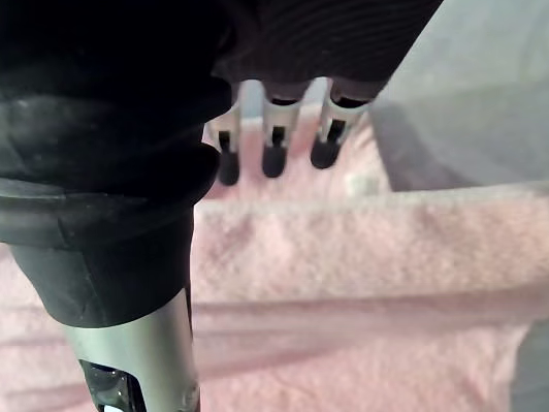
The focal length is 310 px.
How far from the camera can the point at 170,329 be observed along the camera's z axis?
7.6 centimetres

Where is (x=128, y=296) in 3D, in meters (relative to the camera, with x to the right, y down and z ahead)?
(-0.031, 0.019, 0.063)

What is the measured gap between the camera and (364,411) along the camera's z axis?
26.6 centimetres

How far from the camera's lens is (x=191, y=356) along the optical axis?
0.09m

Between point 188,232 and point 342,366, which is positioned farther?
point 342,366

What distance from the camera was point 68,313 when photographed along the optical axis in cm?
6.2

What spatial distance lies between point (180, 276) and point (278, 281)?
15.2 centimetres

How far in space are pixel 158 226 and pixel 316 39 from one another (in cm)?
5.3

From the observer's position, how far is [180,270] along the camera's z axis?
0.232 feet

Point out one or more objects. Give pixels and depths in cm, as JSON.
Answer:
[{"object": "towel", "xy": [360, 281], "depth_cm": 22.7}]

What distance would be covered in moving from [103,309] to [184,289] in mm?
19

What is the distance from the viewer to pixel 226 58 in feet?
0.21

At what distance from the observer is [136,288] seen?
2.48 inches

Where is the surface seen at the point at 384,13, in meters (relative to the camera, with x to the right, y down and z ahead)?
(0.022, -0.038, 0.065)

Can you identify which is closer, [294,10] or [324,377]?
[294,10]

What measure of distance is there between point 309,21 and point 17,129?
5.7 centimetres

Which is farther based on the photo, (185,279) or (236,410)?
(236,410)

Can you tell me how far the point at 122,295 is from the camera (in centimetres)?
6.2
